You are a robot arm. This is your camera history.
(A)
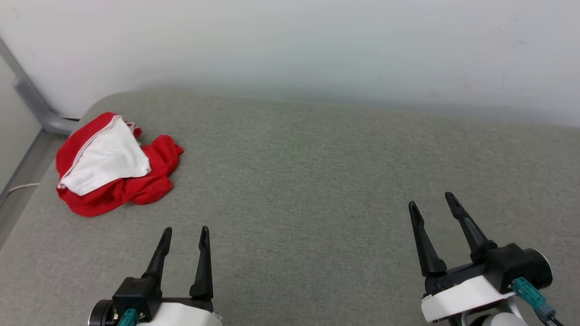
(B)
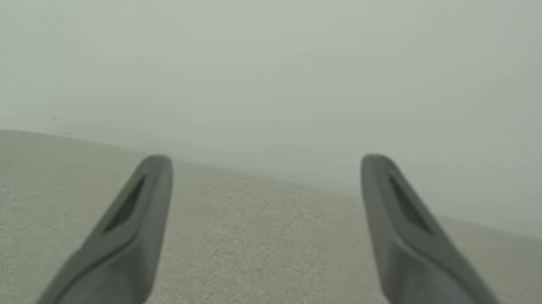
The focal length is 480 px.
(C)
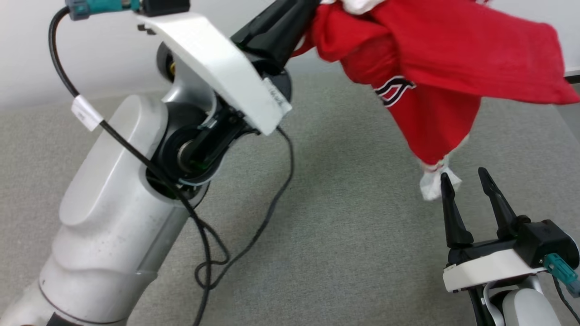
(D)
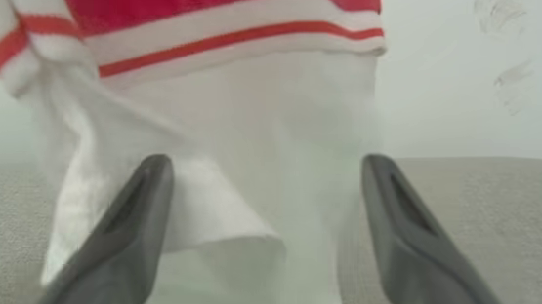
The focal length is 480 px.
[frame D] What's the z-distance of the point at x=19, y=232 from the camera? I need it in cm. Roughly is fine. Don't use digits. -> thirty-five centimetres
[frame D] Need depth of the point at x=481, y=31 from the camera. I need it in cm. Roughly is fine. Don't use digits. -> fifty-nine centimetres
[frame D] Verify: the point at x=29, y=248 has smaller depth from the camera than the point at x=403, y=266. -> no
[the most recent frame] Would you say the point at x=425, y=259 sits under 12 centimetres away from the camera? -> yes
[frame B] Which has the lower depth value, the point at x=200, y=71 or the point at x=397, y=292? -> the point at x=397, y=292
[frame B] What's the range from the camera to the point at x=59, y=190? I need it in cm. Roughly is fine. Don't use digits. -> forty-six centimetres
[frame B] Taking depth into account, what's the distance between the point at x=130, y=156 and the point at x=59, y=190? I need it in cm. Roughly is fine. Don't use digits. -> twelve centimetres
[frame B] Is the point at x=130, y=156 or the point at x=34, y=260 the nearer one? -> the point at x=34, y=260
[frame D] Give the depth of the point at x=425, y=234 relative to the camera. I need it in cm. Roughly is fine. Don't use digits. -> eight centimetres
